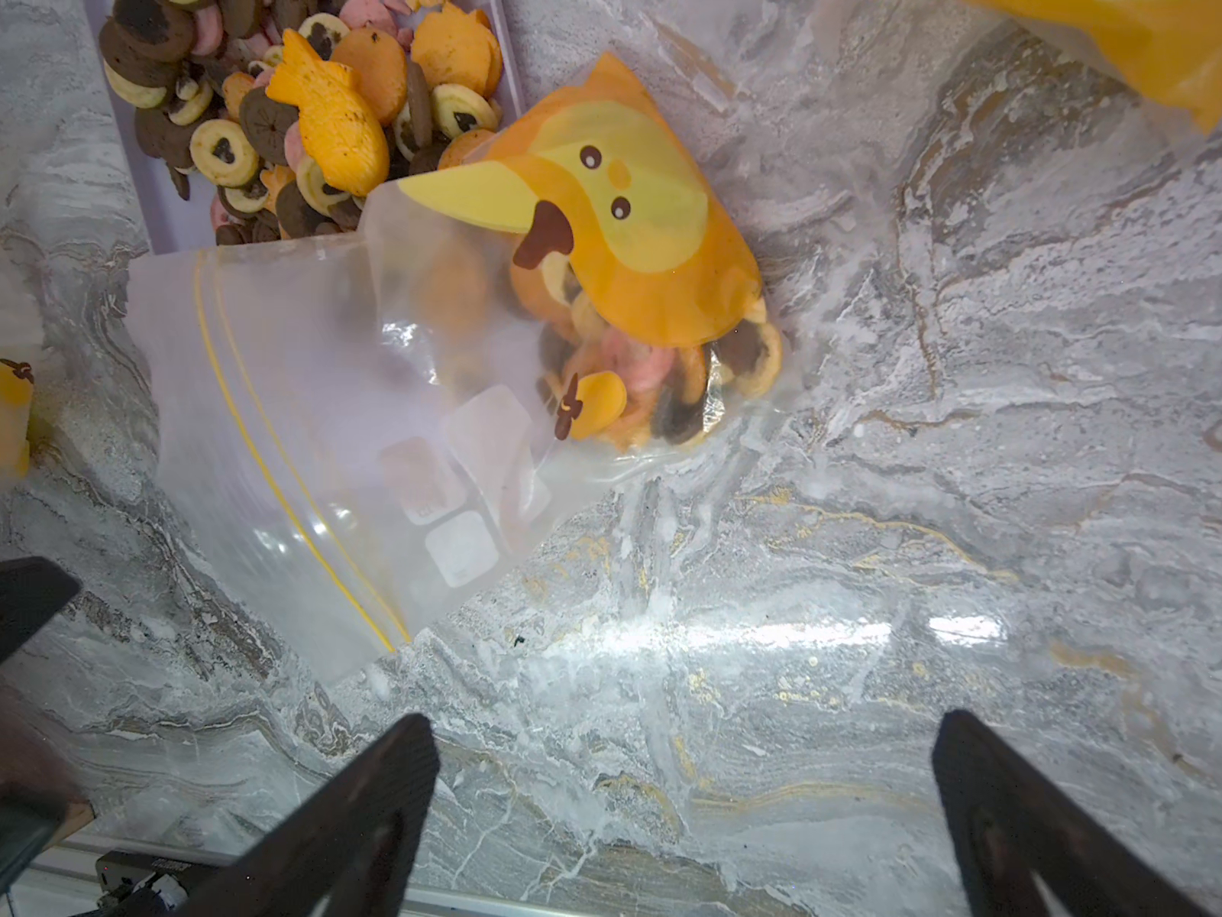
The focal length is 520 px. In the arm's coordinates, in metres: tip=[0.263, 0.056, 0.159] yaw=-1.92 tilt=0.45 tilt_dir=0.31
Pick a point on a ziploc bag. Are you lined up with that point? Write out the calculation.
Ziploc bag: pixel (1184, 49)
Going straight down, the gripper lands at: (774, 531)
Error right in the picture ≈ 0.118 m
Error up in the picture ≈ 0.153 m
Picture right, in the arm's axes = (cos(yaw), sin(yaw)) = (cos(-1.92), sin(-1.92)) = (-0.342, -0.940)
Picture up, in the arm's axes = (-sin(yaw), cos(yaw)) = (0.940, -0.342)
Move = error right × picture right + error up × picture up = 0.118 × (-0.342, -0.940) + 0.153 × (0.940, -0.342) = (0.103, -0.163) m
New position = tip + move = (0.263, 0.056) + (0.103, -0.163) = (0.366, -0.107) m
Distance to move = √(0.103² + (-0.163)²) = 0.193 m
Lined up (within 0.02 m)? 0.193 ≥ 0.02, so no
